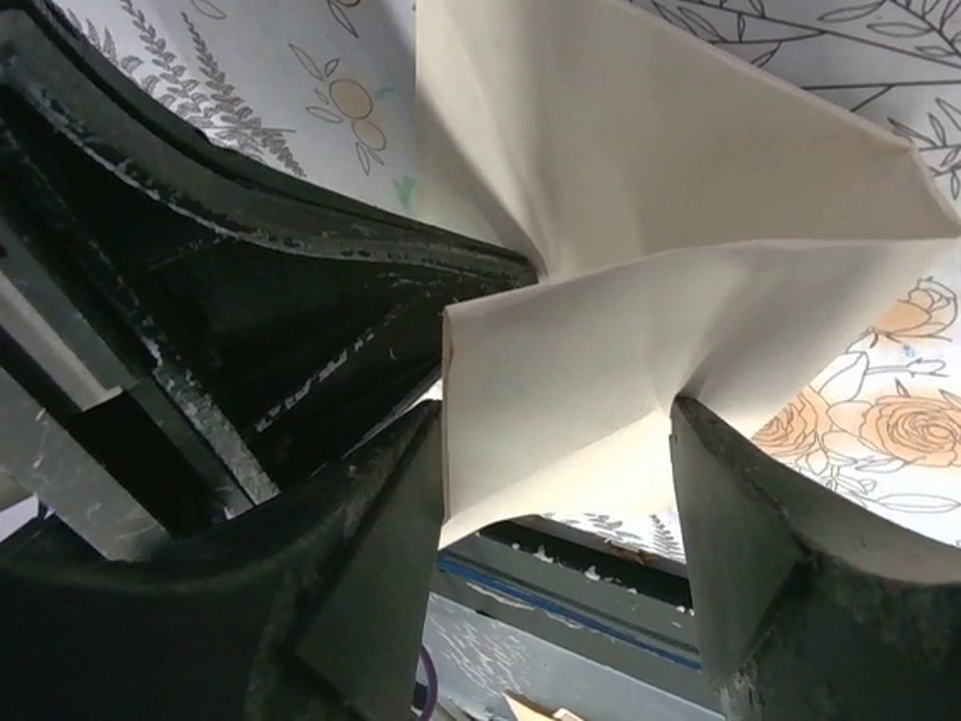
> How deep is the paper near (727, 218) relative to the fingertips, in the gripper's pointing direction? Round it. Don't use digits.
three centimetres
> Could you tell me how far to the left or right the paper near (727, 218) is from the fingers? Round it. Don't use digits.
three centimetres to the right
